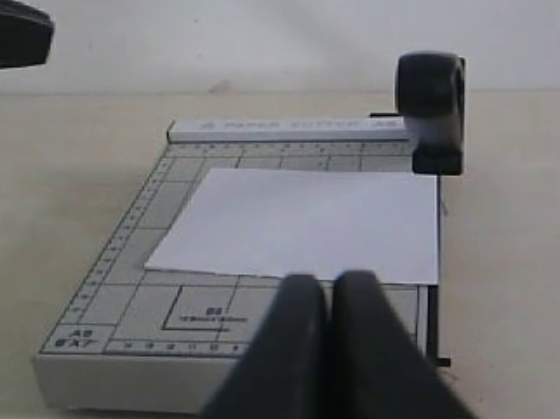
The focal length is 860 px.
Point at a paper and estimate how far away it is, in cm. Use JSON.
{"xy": [266, 223], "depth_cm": 46.7}
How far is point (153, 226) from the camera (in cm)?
47.5
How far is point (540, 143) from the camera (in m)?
0.603
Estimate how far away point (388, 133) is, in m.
0.542
